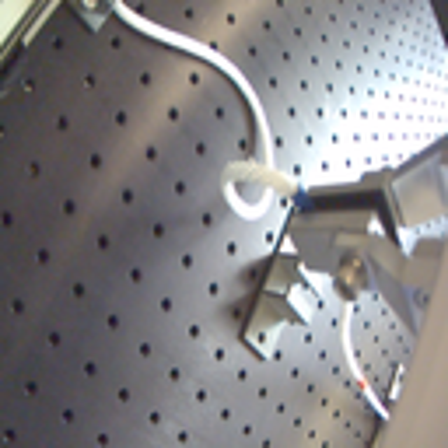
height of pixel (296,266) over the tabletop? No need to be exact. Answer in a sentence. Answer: It's 2 centimetres up.
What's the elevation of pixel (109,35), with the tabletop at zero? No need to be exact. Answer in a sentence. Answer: It's 0 centimetres up.
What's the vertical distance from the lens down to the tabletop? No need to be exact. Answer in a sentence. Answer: The camera is at 20 centimetres.
